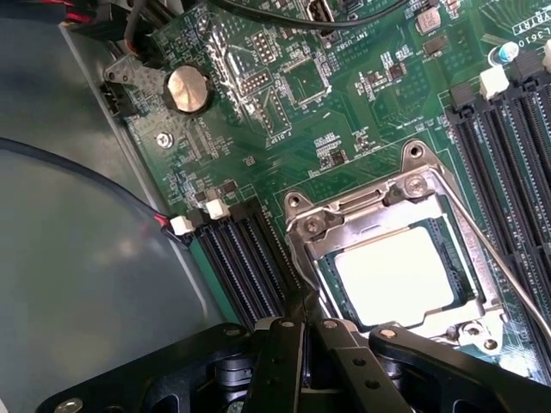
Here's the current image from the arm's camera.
> How far back from the lens is pixel x=87, y=236? (Unit: mm) Tell me briefly.
Roughly 130 mm from the viewpoint.
> How far back from the lens is pixel x=175, y=102? (Unit: mm) Tell me briefly.
Roughly 156 mm from the viewpoint.
> How far back from the lens is the cpu seen at x=397, y=275? (Unit: mm) Tell me briefly.
Roughly 148 mm from the viewpoint.
> How far back from the lens is pixel x=100, y=305? (Unit: mm) Tell me briefly.
Roughly 124 mm from the viewpoint.
